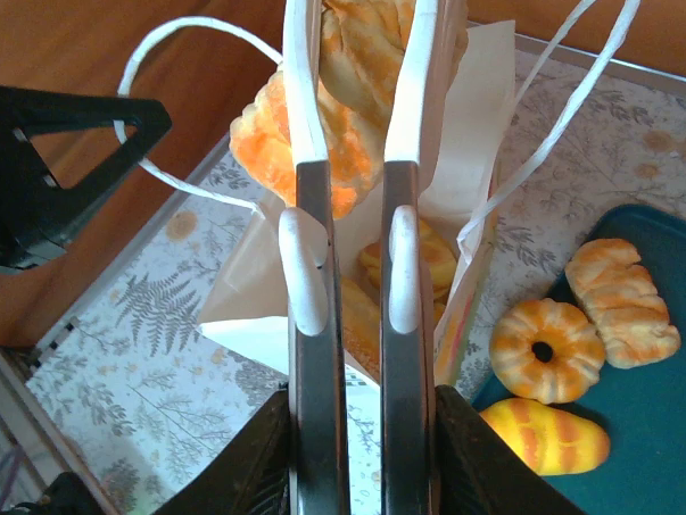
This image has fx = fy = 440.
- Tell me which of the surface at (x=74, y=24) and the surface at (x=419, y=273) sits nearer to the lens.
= surface at (x=419, y=273)
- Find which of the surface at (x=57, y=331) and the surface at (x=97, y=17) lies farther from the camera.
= surface at (x=57, y=331)
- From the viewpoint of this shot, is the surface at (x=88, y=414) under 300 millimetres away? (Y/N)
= N
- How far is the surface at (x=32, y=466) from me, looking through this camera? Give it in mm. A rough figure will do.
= 497
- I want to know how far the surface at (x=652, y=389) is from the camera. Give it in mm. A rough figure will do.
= 359
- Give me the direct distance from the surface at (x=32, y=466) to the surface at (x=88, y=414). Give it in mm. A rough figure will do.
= 78
